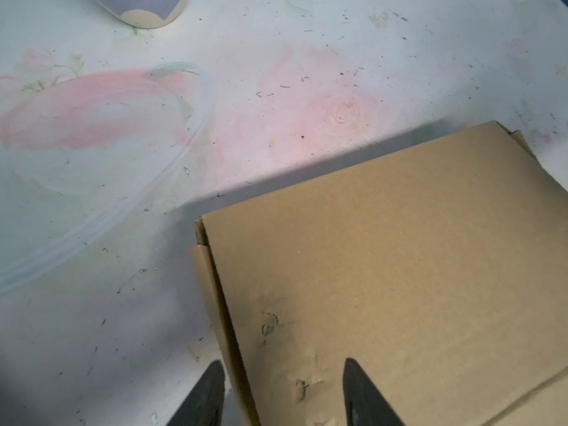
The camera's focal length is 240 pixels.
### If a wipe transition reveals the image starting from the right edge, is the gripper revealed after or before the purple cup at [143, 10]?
before

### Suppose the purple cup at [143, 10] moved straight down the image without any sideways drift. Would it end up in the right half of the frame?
no

